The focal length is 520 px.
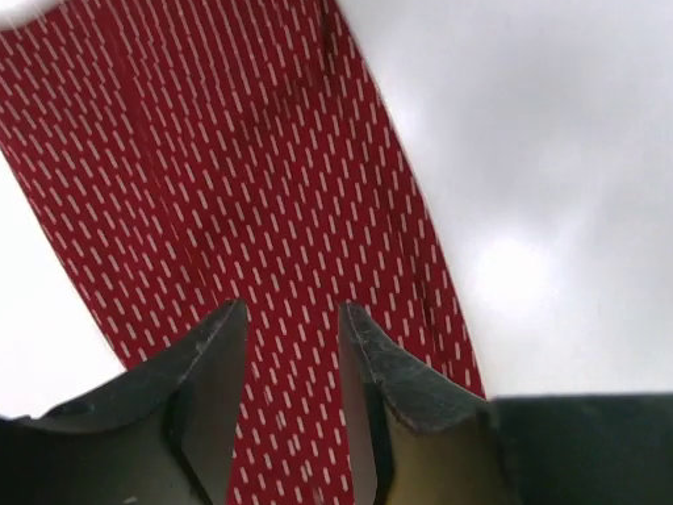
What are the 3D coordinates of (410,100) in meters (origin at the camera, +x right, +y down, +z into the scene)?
(0.049, -0.101, 0.347)

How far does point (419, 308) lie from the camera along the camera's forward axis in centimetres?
33.7

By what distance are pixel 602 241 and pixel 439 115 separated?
13.7 centimetres

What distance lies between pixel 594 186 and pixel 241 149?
0.236 m

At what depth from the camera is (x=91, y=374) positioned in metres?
0.335

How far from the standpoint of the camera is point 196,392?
80 millimetres

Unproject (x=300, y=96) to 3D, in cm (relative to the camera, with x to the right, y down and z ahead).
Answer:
(-2.4, -10.2, 33.7)

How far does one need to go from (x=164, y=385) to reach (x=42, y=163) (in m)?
0.309

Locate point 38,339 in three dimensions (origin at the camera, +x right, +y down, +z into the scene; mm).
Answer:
(-200, 59, 334)

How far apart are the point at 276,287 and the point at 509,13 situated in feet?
0.789

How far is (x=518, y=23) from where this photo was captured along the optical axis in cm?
35.0

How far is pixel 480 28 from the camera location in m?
0.349

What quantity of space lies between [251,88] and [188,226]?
0.329 ft

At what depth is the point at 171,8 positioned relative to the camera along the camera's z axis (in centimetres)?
33.7

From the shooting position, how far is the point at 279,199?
1.106ft

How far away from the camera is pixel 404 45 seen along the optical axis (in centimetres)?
34.7

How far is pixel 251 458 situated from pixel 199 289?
0.375 ft

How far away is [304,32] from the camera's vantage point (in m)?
0.340
